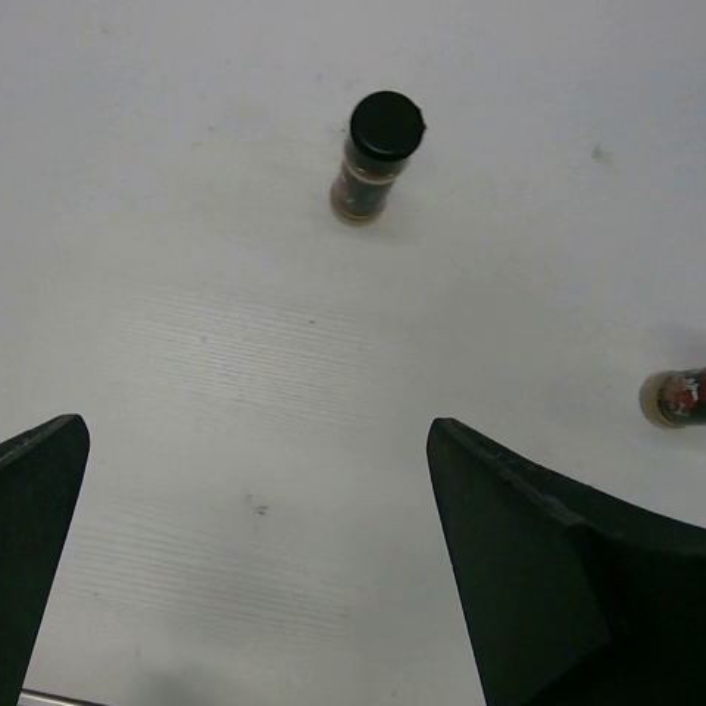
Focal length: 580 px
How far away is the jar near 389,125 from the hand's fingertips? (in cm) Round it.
23
